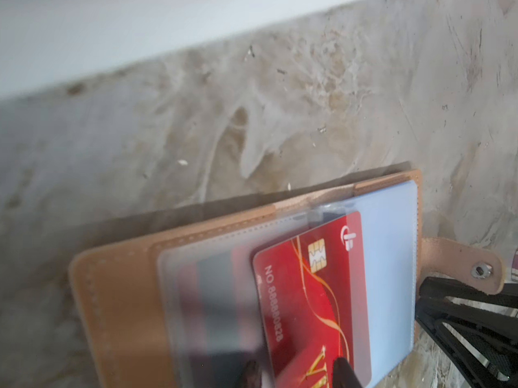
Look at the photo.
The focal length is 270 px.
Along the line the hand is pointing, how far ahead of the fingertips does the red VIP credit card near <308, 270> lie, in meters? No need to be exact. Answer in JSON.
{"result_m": 0.02}

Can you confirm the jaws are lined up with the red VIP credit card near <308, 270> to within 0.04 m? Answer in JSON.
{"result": true}

